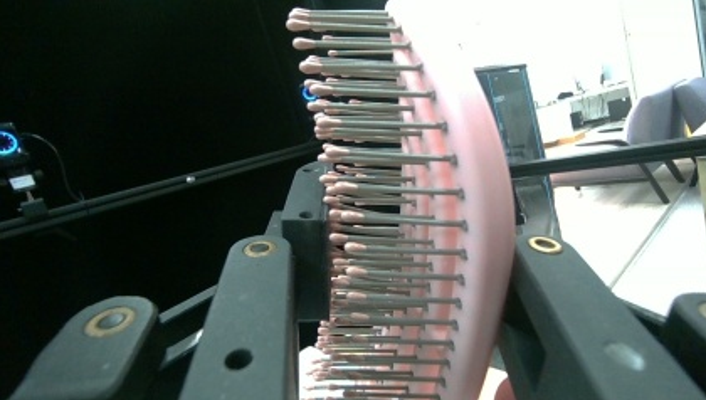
Seen from the camera, the surface at (x=639, y=231) lies at a depth of 7.8 ft.
The distance between the lens and the surface at (x=264, y=100) is 4.1 ft.
The camera is separated from the surface at (x=616, y=84) by 13.5 ft.
The surface at (x=184, y=69) sits 3.6 ft from the camera.
The segment joining the surface at (x=264, y=100) and the surface at (x=184, y=69) has a length of 0.9 ft.
Of the surface at (x=135, y=54) and the surface at (x=562, y=71), the one farther from the camera is the surface at (x=562, y=71).
The surface at (x=131, y=244) sits 3.6 ft from the camera.
